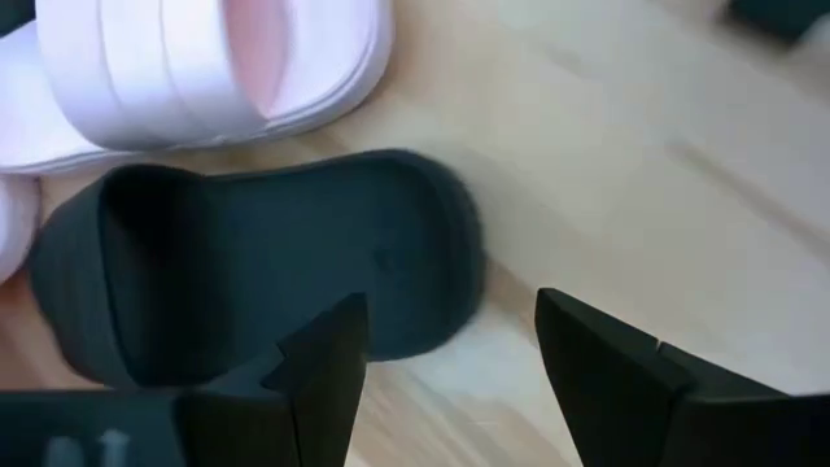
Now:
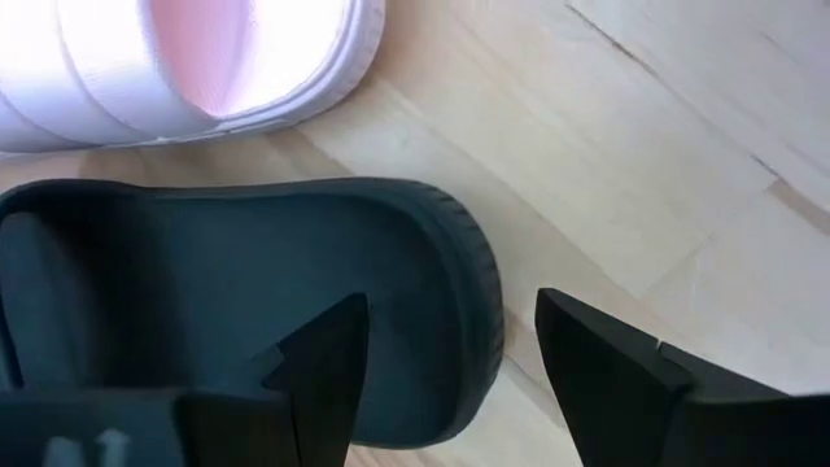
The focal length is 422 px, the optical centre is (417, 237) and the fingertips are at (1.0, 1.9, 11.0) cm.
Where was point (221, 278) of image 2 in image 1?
[263, 243]
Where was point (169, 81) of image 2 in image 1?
[236, 84]
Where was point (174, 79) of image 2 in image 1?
[239, 84]
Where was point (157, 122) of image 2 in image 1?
[224, 119]
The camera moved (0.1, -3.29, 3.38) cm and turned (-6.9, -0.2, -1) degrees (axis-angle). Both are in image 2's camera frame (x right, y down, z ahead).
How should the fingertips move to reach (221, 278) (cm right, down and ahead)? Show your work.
Match in image 1: (263, 243)
Lens distortion: small
With the camera's turn undone = (263, 243) rotated by (6.9, 0.2, 1) degrees = (264, 189)
Shift in y = 189 − 278 = -89 px
Pixels from centre = 189 − 237 = -48 px
Depth = (focal length × move down − pixels from centre × move ahead) / shift = (422 × (-3.29) − (-48) × 3.38) / (-89) = (-1388.38 − (-162.24)) / (-89) = -1226.14 / (-89) = 13.8 cm
Right of the camera = (x − centre x) × depth / focal length = (221 − 417) × 13.8 / 422 = -6.4 cm
Down from the camera = (y − centre y) × depth / focal length = (278 − 237) × 13.8 / 422 = 1.3 cm
Offset = (right, down, depth) − fingertips = (-6.4, 1.3, 13.8) − (1.0, 1.9, 11.0) = (-7.4, -0.6, 2.8) cm
Between the fingers? no
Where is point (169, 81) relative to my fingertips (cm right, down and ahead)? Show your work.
Match in image 1: (236, 84)
Lens distortion: small
With the camera's turn undone = (236, 84) rotated by (6.9, 0.2, 1) degrees = (231, 20)
Shift in x = 231 − 169 = 62 px
Pixels from centre = 231 − 417 = -186 px
Depth = (focal length × move right − pixels from centre × move ahead) / shift = (422 × 0.1 − (-186) × 3.38) / 62 = (42.2 − (-628.68)) / 62 = 670.88 / 62 = 10.8 cm
Right of the camera ≈ -6.5 cm
Down from the camera ≈ -4.1 cm
Offset = (right, down, depth) − fingertips = (-6.5, -4.1, 10.8) − (1.0, 1.9, 11.0) = (-7.5, -6.0, -0.2) cm
Between the fingers? no
